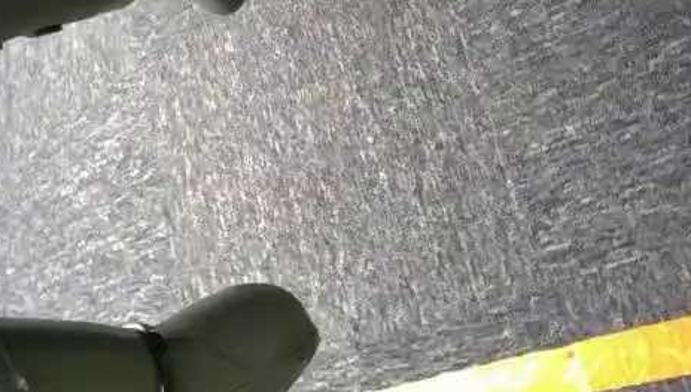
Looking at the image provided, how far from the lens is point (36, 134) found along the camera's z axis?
109.9 cm

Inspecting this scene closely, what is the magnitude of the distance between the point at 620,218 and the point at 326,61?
37.9 cm

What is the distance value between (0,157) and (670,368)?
1.11 m

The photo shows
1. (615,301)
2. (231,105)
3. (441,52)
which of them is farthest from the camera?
(231,105)

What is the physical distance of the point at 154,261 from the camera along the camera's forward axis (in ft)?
2.96

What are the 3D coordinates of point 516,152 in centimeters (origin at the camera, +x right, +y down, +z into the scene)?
(16.7, -4.4, 63.5)

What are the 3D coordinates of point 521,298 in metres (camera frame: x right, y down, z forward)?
(0.165, 0.095, 0.619)

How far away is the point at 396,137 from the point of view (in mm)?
710

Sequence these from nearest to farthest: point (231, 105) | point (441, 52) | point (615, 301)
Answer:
point (615, 301) < point (441, 52) < point (231, 105)

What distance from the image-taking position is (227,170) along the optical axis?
844 millimetres

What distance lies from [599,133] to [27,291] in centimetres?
91.8

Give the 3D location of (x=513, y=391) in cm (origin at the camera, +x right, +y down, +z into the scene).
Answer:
(15.4, 17.9, 61.6)

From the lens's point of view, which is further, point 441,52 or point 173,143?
point 173,143

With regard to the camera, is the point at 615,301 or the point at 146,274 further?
the point at 146,274

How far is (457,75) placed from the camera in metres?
0.68

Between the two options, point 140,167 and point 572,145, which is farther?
point 140,167

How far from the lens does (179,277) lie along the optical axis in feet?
2.86

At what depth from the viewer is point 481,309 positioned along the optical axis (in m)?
0.64

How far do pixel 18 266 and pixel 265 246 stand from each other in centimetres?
54.2

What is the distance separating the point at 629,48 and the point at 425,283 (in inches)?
11.90

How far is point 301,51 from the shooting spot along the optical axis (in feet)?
2.62

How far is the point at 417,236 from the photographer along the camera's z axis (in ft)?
2.25

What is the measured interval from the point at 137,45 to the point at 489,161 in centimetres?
61.1
